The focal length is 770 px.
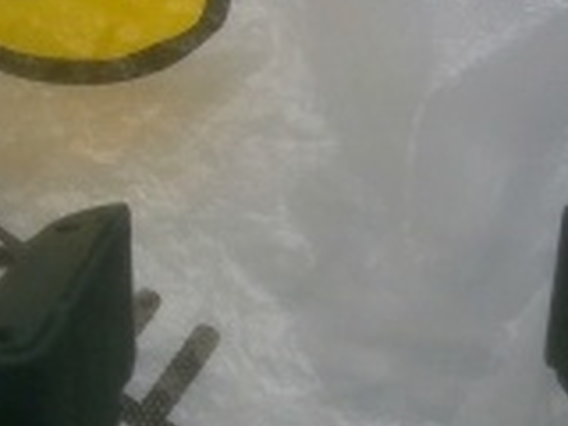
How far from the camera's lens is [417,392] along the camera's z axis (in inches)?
6.76

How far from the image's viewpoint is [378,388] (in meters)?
0.17

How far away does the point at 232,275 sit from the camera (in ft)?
0.60

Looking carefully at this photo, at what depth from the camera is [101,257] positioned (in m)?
0.09

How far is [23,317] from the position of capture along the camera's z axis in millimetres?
73

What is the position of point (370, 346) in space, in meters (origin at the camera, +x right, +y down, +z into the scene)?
(0.020, 0.031, 0.178)

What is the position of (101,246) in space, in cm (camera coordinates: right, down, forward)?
(-2.1, 0.4, 8.8)

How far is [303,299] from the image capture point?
18.2 cm

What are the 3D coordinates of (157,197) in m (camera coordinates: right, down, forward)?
(-0.031, -0.004, 0.191)

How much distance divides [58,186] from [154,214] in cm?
2.5

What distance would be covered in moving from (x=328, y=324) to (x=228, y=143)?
54 mm

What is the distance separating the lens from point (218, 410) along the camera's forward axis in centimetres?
16.5

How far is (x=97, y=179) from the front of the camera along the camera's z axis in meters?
0.19

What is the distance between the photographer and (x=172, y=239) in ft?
0.61
